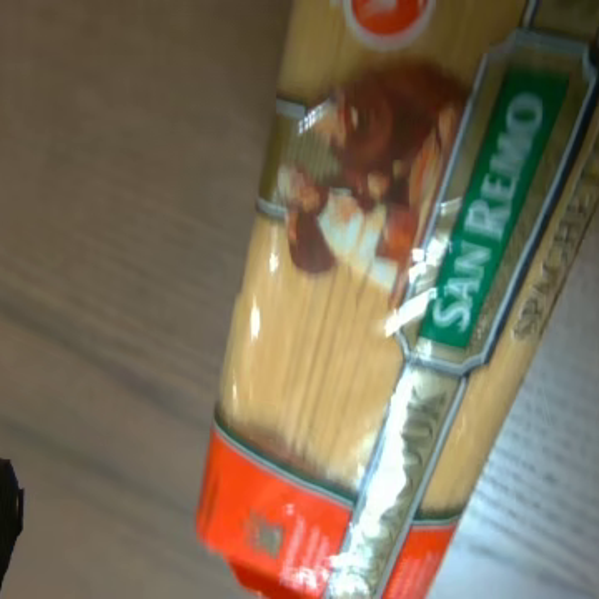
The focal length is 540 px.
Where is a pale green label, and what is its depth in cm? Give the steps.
Location: (529, 100)
Opposite edges: (451, 345), (537, 70)
Size in the image = √((537 − 451)² + (345 − 70)²) = 288 px
Real size ≈ 6.6 cm
Depth = focal length × real size ÷ size in the image = 540 × 6.6 ÷ 288 = 12.4 cm
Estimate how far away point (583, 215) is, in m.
0.127
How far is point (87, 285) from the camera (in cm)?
21.4
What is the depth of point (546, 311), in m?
0.138
